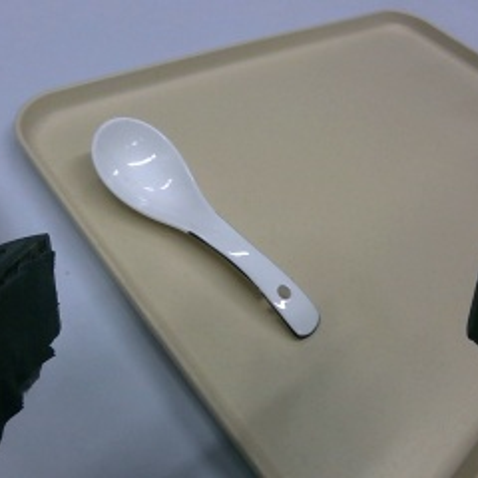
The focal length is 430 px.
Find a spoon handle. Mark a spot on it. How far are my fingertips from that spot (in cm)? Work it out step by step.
Where the fingertips would meet: pixel (262, 263), depth: about 11.2 cm
Spoon handle: pixel (295, 307), depth: about 18.9 cm
Forward = object depth - fingertip depth = 18.9 - 11.2 = 7.7 cm
Right of the fingertips: about 2.2 cm
Down from the fingertips: about 2.4 cm
Total distance = sqrt(forward^2 + right^2 + down^2) = sqrt(7.7^2 + 2.2^2 + 2.4^2) = 8.4 cm
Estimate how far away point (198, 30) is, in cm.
33.3
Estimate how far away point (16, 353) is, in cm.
7.4
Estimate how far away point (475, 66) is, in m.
0.38
